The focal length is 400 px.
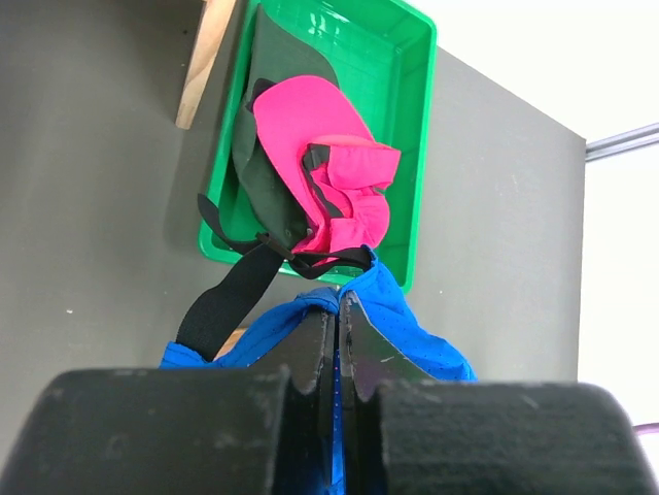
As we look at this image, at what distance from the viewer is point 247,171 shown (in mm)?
371

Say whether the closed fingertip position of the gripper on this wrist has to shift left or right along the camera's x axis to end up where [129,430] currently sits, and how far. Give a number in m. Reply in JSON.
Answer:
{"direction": "left", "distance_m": 0.017}

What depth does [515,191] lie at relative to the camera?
26.88 inches

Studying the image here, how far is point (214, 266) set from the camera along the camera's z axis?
0.42 metres

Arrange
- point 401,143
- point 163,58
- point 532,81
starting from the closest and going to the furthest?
point 163,58 < point 401,143 < point 532,81

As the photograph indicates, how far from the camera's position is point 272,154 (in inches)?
14.81

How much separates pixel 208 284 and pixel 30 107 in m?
0.23

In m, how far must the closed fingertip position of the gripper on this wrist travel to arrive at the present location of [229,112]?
0.30

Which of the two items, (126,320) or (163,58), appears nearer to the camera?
(126,320)

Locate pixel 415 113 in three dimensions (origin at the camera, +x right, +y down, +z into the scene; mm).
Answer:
(104, -174, 520)

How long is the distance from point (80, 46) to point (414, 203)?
383 millimetres

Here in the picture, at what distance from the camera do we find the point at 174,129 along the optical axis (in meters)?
0.42

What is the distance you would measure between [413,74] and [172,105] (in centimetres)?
31.3

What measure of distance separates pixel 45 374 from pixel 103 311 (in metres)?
0.07

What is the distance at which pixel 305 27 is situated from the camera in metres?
0.50

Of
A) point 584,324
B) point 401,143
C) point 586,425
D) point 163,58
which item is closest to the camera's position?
point 586,425

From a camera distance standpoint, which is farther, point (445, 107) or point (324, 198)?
point (445, 107)

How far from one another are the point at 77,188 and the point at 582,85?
741mm

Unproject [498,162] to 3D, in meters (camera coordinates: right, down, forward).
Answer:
(0.274, -0.143, 0.668)

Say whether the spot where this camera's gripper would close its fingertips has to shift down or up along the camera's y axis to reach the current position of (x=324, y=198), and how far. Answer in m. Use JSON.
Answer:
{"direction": "up", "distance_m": 0.070}

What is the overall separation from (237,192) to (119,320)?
6.78 inches

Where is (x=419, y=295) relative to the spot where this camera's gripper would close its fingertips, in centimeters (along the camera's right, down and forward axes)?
(11.6, 4.6, 40.7)

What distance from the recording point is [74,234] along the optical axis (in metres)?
0.37

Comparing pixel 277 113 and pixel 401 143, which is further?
pixel 401 143

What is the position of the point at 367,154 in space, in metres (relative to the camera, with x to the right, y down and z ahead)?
(0.038, -0.111, 0.475)

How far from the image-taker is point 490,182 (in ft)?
2.14

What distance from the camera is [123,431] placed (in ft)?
0.10
